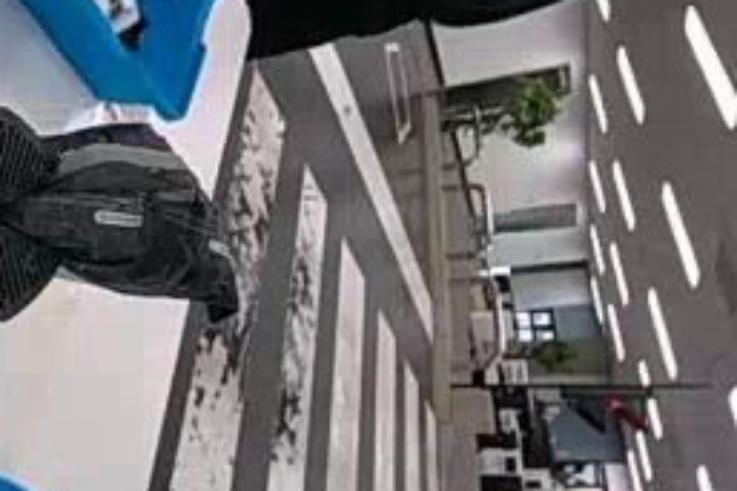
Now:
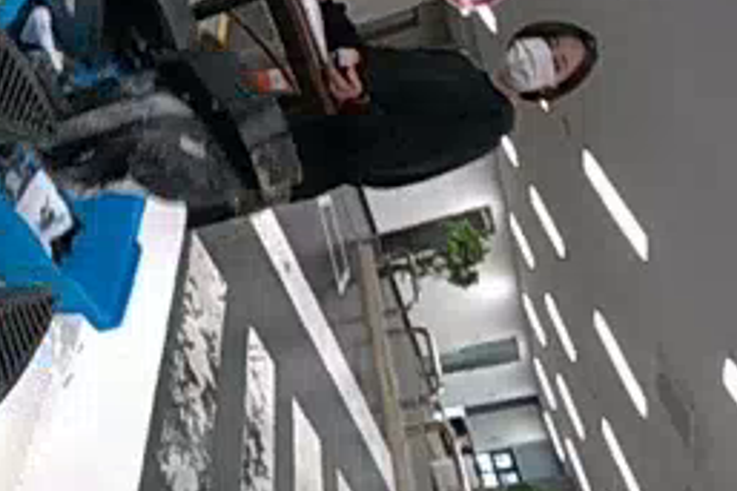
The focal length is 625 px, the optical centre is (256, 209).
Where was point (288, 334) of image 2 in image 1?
[343, 177]
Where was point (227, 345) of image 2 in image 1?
[283, 182]
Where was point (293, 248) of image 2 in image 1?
[355, 93]
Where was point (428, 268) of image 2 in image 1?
[494, 125]
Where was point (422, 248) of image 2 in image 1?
[490, 105]
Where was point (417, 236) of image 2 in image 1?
[486, 92]
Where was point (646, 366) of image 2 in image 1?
[708, 239]
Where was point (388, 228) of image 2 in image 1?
[456, 81]
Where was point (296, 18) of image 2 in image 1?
out of view
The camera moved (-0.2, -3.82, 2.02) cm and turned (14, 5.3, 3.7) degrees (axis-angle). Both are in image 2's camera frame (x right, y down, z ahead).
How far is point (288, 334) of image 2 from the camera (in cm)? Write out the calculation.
Match in image 1: (343, 177)
Lens distortion: small
Corrected for the turn = (343, 177) rotated by (-14, -5.3, -3.7) degrees = (288, 327)
Shift in y = 327 - 334 = -7 px, too small to triangulate
Depth ≈ 425.2 cm
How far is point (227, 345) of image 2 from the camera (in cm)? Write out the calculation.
Match in image 1: (283, 182)
Lens distortion: small
Corrected for the turn = (283, 182) rotated by (-14, -5.3, -3.7) degrees = (228, 337)
Shift in y = 337 - 345 = -8 px, too small to triangulate
Depth ≈ 312.5 cm
